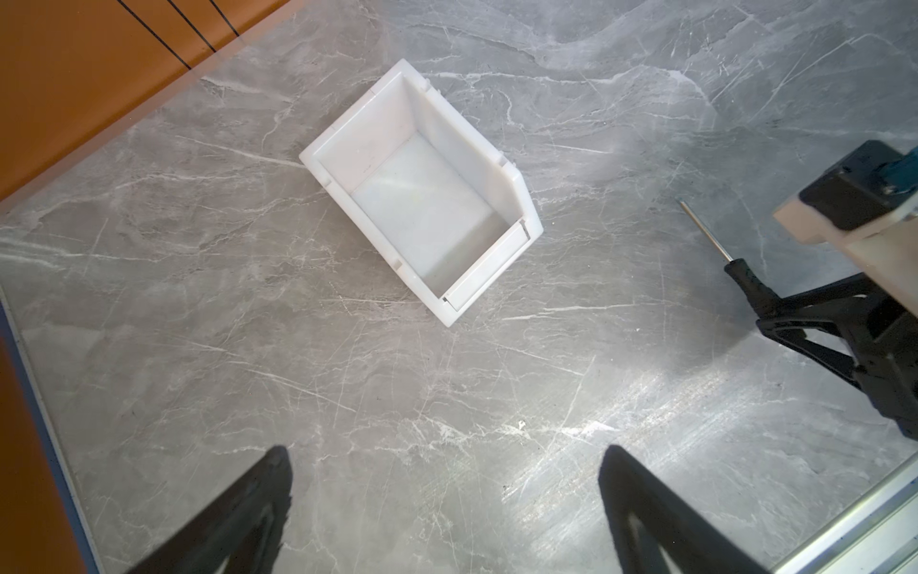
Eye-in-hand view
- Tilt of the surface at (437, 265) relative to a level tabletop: 1°
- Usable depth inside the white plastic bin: 7.7 cm
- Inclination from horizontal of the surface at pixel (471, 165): 90°
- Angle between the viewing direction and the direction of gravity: 9°
